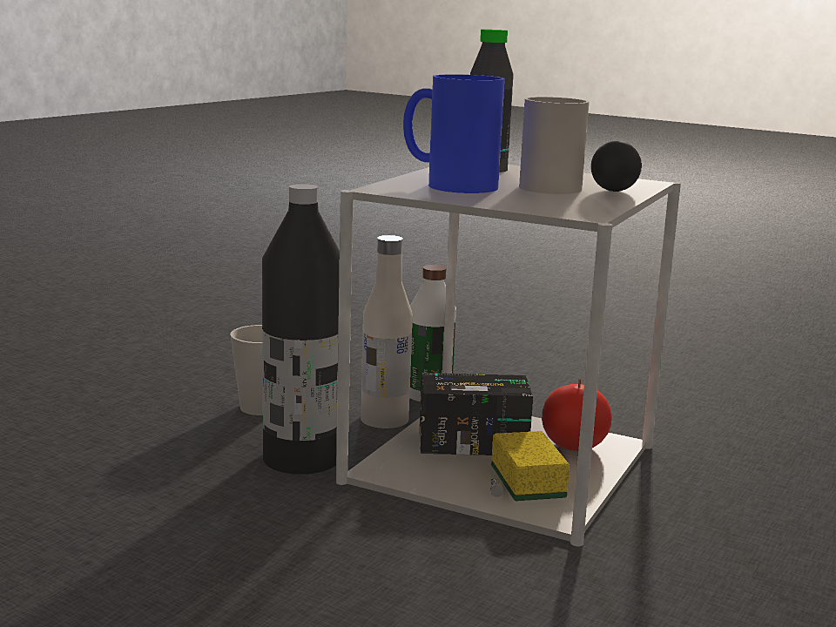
From where this photo was taken, how far away is the ball located at [616, 165]? Measure in centimeters. 108.4 cm
Is pixel [539, 525] or is pixel [189, 155] the farther one from the camera? Pixel [189, 155]
Need depth of the mug located at [553, 144] from the camera. Measure in centimeters. 107.5 cm
What is the depth value of the bolt located at [495, 488]? Measure in centimeters. 111.3 cm
